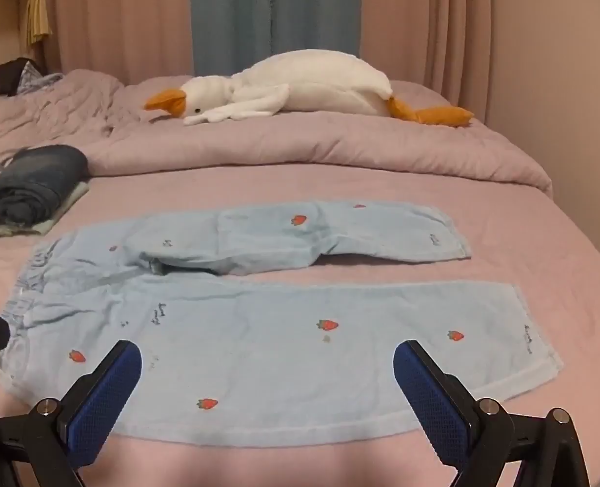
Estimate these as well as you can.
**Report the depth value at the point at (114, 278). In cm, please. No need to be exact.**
32

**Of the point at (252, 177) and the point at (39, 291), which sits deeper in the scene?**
point at (252, 177)

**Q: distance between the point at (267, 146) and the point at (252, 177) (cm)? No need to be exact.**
7

